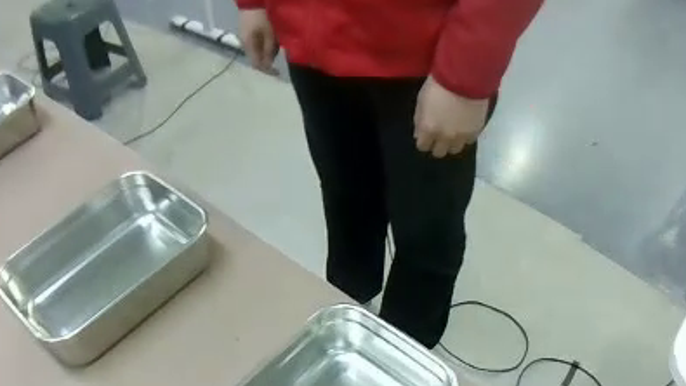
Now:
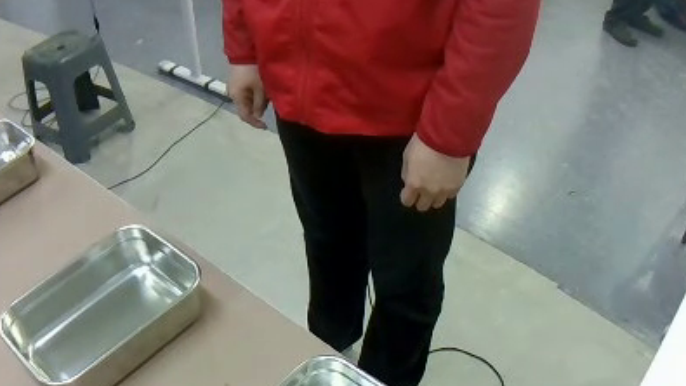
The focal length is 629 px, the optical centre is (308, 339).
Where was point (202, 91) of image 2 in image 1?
[215, 44]
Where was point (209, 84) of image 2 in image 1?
[222, 37]
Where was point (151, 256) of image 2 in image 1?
[157, 204]
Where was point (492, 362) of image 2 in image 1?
[516, 316]
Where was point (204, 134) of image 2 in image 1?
[217, 88]
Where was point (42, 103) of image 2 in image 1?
[52, 63]
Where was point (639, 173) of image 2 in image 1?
[663, 125]
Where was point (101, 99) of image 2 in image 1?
[112, 56]
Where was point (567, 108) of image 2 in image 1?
[588, 59]
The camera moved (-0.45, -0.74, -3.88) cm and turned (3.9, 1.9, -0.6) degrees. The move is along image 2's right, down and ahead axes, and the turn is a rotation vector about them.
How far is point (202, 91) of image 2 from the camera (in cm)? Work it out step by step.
Same point in image 1: (215, 44)
Lens distortion: too large to triangulate
Depth by eye ≈ 254.4 cm
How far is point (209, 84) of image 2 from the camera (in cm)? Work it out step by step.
Same point in image 1: (222, 37)
Lens distortion: too large to triangulate
Depth by eye ≈ 249.0 cm
